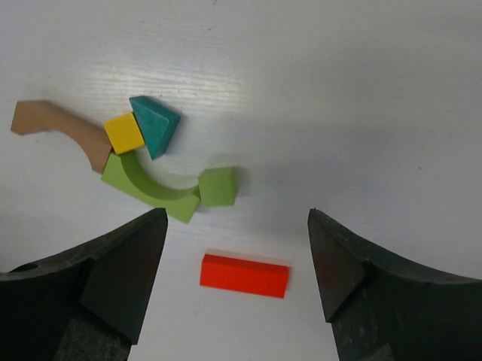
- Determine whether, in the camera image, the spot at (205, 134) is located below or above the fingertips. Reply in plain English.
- The spot at (205, 134) appears above the fingertips in the camera image.
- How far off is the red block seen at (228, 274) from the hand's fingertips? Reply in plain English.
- Distance from the claw tips to the red block seen at (228, 274) is estimated at 4.8 inches.
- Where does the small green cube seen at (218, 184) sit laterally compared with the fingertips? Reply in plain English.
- The off-center distance of the small green cube seen at (218, 184) from the gripper centerline is 0.6 inches to the left.
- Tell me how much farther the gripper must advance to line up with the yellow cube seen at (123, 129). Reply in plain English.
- In the gripper's forward direction, the gap from the tips to the yellow cube seen at (123, 129) measures 3.2 inches.
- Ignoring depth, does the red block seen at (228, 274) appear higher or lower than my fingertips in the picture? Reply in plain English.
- In the picture, the red block seen at (228, 274) appears lower than the fingertips.
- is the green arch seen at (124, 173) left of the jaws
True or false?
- true
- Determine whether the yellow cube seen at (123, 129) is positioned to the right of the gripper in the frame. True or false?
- false
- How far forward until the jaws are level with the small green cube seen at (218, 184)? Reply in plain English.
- Looking down the gripper's axis, the fingertips are behind the small green cube seen at (218, 184) by 2.2 inches.
